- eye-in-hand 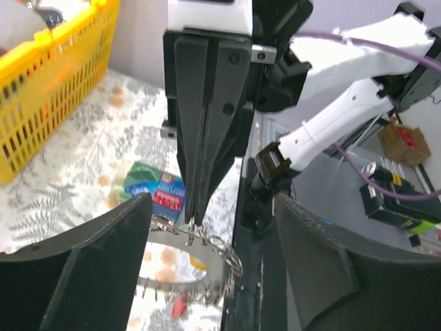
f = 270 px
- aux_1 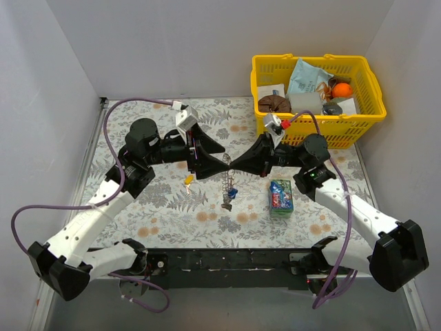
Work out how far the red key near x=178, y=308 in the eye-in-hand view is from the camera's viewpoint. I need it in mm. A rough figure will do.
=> It's roughly 437 millimeters from the lens.
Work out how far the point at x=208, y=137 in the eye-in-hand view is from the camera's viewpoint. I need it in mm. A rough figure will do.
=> Maybe 184 millimeters.
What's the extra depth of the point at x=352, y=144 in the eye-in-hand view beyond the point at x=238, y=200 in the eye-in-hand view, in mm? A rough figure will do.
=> 183 millimeters.
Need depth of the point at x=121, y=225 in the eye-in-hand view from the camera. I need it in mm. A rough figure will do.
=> Somewhere near 104 millimeters.
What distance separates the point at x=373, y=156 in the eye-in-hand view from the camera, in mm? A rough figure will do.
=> That's 917 millimeters.
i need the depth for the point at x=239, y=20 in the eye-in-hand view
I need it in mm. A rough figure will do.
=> 183 millimeters from the camera.
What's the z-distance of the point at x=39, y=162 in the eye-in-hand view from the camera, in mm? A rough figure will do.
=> Depth: 510 millimeters.
